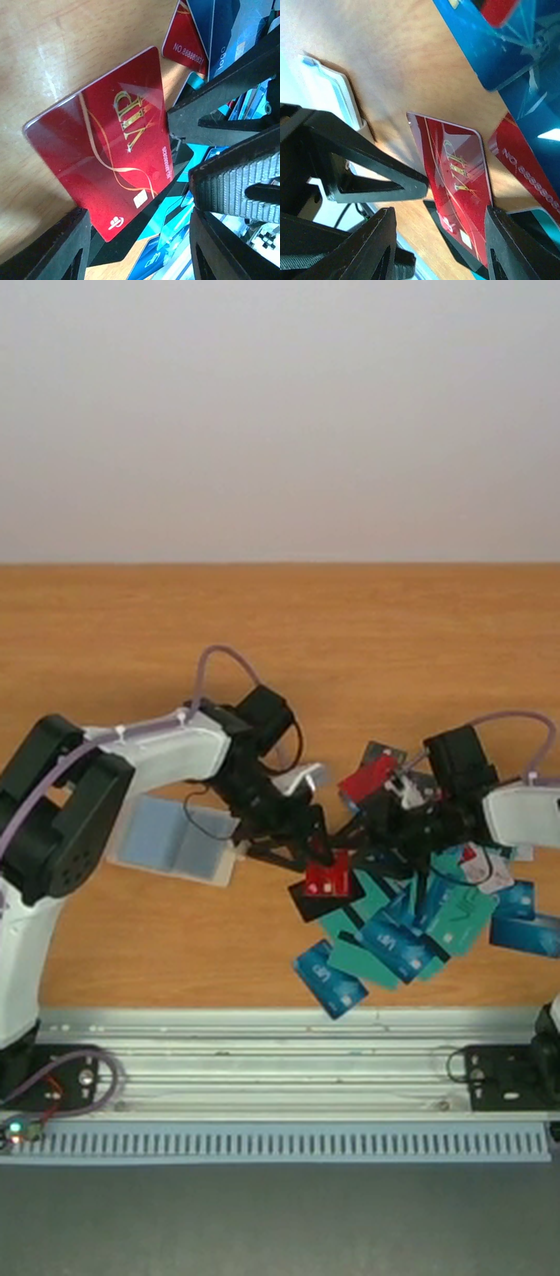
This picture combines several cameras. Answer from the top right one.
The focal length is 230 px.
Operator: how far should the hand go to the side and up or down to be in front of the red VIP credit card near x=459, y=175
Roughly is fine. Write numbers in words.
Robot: one centimetre to the right / one centimetre up
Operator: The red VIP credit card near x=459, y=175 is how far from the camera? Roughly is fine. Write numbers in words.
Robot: ten centimetres
